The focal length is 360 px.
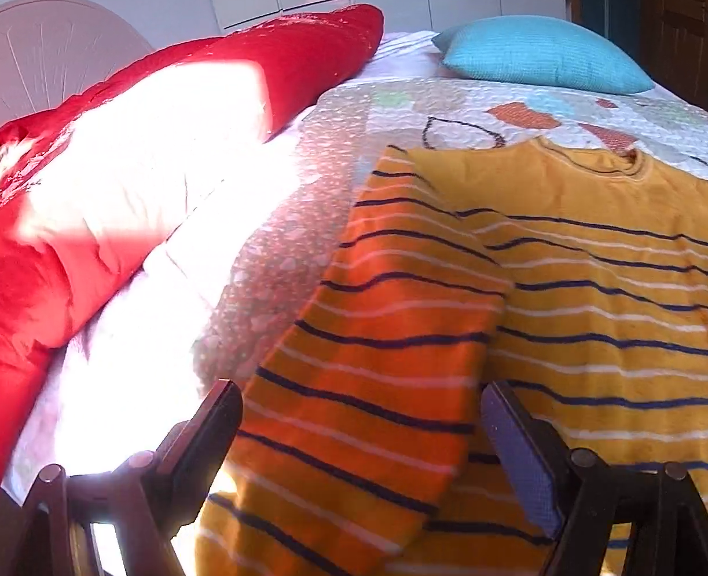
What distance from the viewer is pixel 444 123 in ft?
1.418

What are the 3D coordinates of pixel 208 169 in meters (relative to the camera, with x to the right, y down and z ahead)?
(-0.167, -0.135, 0.369)

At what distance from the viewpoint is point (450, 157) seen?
0.343 meters

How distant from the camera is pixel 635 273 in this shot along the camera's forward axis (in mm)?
203

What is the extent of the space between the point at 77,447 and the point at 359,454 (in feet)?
0.694

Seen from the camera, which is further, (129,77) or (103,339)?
(129,77)

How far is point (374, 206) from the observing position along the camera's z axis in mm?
267

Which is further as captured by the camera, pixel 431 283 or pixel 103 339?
pixel 103 339

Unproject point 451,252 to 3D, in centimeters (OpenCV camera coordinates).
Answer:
(6.0, -2.1, 21.2)

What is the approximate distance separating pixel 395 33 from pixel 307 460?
1.387 metres

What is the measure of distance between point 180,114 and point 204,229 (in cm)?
13.8

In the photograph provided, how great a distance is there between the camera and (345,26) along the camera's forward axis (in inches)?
26.56

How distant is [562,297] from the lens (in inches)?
7.82

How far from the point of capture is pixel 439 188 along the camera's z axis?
302 mm

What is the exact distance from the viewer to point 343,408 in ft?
0.552

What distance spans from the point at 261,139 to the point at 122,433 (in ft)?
1.316

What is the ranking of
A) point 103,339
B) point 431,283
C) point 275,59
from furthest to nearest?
point 275,59, point 103,339, point 431,283

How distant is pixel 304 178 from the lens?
365 mm

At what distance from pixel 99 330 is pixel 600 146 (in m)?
0.571

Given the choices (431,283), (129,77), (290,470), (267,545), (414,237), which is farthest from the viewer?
(129,77)

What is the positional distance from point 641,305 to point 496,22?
0.600 m

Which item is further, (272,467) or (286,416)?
(286,416)

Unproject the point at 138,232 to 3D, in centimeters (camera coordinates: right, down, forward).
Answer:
(-20.5, -5.3, 29.2)
